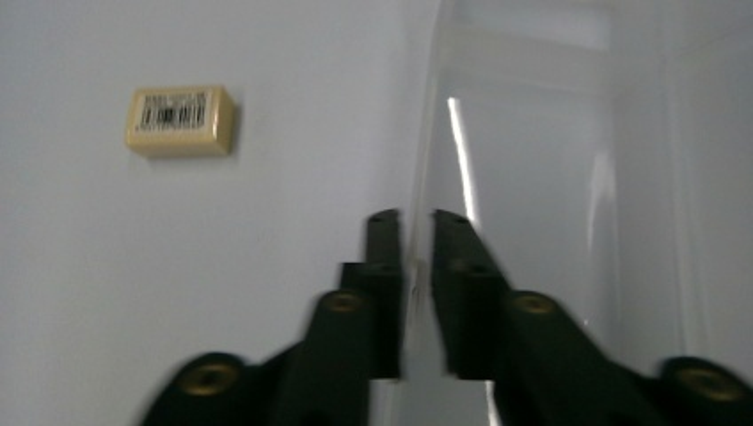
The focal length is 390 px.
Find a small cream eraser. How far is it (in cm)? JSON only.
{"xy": [178, 116], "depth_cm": 13.3}
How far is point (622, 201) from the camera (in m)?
0.128
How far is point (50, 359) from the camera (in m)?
0.125
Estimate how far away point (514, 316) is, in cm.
6.4
